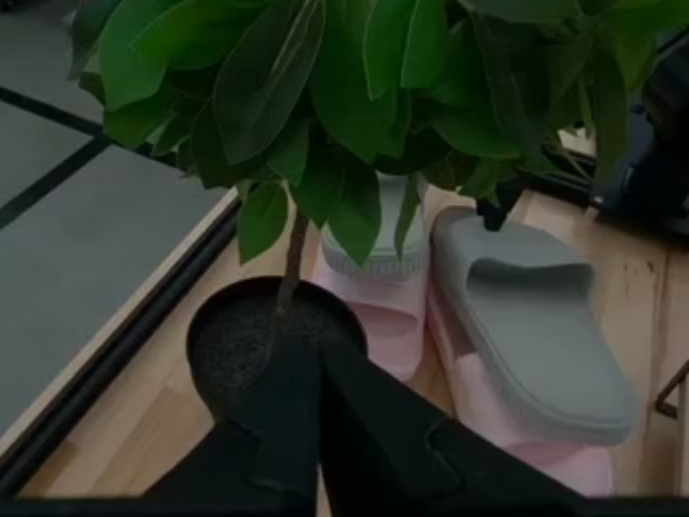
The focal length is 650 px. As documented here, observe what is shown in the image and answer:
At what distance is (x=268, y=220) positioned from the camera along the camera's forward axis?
25.6 cm

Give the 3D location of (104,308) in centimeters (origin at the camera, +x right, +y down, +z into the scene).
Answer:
(-64.1, 13.4, 166.0)

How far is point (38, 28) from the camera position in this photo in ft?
8.885

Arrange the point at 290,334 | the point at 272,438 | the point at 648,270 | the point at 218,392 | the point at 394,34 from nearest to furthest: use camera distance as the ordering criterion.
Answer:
the point at 272,438
the point at 394,34
the point at 218,392
the point at 290,334
the point at 648,270

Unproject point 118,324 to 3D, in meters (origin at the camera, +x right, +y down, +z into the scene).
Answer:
(-0.192, 0.056, 0.528)

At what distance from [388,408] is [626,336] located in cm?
59.2

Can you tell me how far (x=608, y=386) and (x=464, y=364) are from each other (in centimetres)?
10.0

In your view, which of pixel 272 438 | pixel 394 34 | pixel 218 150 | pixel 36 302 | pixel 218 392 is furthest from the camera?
pixel 36 302

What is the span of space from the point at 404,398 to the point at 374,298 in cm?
45.3

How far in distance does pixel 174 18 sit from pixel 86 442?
0.390 metres

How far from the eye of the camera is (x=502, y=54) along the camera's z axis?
0.183 m

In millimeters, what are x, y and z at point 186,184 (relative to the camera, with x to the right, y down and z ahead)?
(-521, -242, 2078)

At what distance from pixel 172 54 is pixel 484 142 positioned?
0.092 metres

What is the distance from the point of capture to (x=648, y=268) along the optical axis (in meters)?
0.687

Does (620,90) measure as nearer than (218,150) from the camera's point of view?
No

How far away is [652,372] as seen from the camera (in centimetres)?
59.0

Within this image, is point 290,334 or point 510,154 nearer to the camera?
point 510,154

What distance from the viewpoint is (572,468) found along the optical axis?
0.486m

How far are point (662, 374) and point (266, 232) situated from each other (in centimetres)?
46.1

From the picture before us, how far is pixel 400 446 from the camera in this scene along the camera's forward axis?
6.9cm

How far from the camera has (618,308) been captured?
2.098 ft

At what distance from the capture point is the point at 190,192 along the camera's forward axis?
80.52 inches

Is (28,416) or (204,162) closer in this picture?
(204,162)
